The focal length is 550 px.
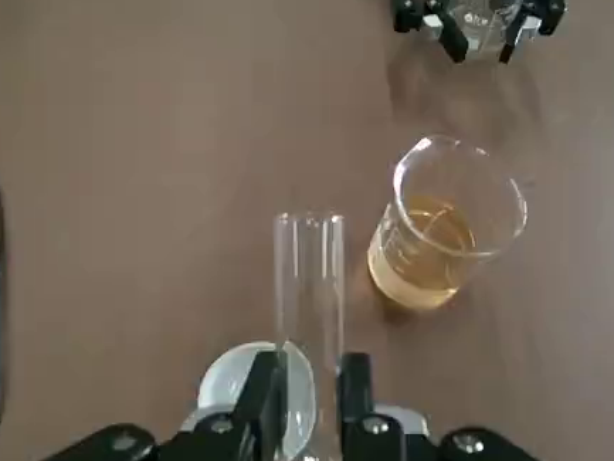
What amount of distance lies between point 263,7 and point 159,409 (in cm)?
34.8

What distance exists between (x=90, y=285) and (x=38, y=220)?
0.197ft

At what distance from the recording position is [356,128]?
1.446 feet

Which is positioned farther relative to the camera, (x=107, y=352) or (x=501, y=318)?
(x=501, y=318)

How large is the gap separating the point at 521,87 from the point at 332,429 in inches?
17.05

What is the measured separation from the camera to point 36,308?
34.9 centimetres

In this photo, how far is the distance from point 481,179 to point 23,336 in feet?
0.95

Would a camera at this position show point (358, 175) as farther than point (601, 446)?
Yes

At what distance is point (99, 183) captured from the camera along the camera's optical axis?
392 mm

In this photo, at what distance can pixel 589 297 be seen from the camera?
0.40 metres

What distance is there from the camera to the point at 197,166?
408 mm

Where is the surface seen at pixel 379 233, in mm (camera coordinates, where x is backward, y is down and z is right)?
(-354, 2, 47)

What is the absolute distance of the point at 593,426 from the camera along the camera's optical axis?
1.157 ft

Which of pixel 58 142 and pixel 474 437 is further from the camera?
pixel 58 142

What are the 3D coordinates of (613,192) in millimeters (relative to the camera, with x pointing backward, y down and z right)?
(-442, -32, 257)

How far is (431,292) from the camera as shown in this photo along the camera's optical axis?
0.35 metres

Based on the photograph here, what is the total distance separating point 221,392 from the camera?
317mm

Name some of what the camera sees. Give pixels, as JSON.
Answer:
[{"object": "amber beaker", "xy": [448, 227]}]
